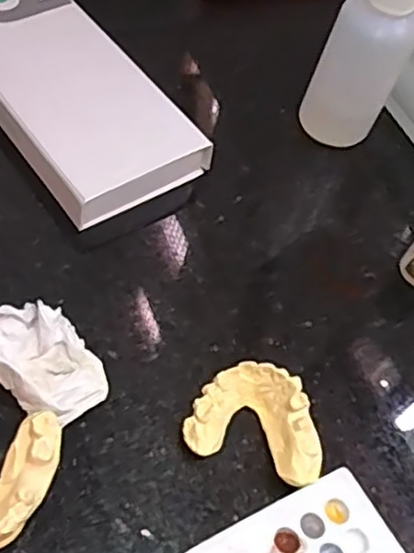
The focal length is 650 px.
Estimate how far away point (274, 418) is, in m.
0.293
